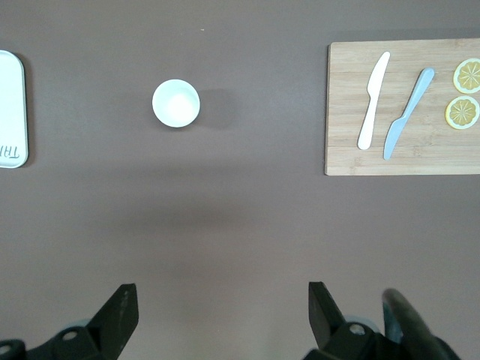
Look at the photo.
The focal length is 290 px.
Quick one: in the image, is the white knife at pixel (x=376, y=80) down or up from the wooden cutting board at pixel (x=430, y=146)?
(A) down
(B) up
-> (B) up
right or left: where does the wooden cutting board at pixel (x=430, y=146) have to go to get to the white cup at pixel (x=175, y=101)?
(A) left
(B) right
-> (A) left
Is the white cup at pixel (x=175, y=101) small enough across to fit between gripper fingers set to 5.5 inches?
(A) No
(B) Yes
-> (B) Yes
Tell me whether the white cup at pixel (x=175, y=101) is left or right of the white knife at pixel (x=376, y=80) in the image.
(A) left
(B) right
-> (A) left
